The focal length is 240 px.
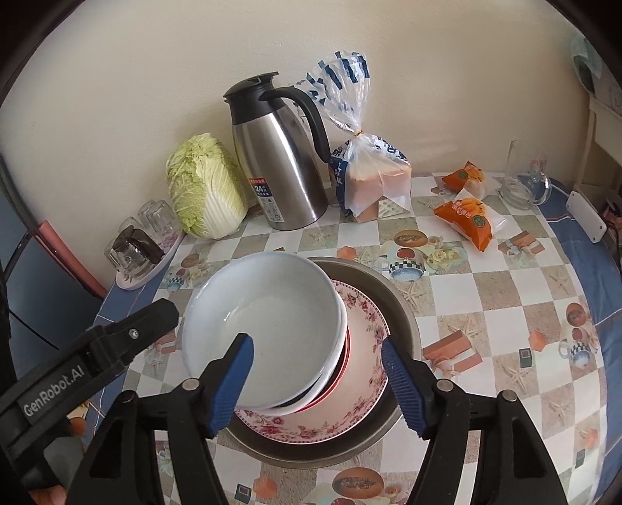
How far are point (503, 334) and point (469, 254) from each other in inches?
5.18

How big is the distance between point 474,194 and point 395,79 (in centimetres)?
25.0

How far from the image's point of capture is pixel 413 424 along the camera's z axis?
6.6 cm

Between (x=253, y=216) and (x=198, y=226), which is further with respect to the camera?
(x=253, y=216)

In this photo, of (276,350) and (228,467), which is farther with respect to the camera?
(228,467)

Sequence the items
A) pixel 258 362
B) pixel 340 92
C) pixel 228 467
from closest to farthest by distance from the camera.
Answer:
pixel 258 362, pixel 228 467, pixel 340 92

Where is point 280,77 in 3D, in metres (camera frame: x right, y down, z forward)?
(-0.062, -0.357, 0.321)

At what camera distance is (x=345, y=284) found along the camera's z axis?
0.841ft

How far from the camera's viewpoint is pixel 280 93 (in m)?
0.257

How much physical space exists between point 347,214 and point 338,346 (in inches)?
11.91

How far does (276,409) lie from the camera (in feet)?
0.429

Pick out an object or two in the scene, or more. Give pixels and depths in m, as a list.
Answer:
- floral plate [361, 373]: 0.218 m
- pale blue bowl [268, 310]: 0.176 m
- bread bag [372, 175]: 0.309 m
- steel basin [404, 322]: 0.212 m

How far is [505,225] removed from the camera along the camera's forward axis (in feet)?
1.008

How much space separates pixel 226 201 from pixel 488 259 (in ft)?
1.457

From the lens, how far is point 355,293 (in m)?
0.248

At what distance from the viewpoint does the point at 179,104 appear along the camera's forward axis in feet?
1.167

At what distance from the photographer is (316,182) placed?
1.295 feet

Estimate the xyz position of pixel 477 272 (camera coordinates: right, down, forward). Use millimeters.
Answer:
(227, -2, 278)
